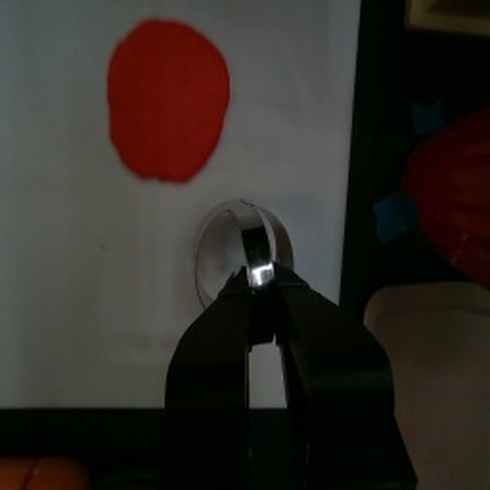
Jaw opening for the red dough at 169,100 (cm)?

About 8.0 cm.

What's the depth to the red dough at 169,100 (cm)?

About 19.9 cm.

dist the red dough at 169,100 to the white board at 77,288 (cm)?

About 11.8 cm.

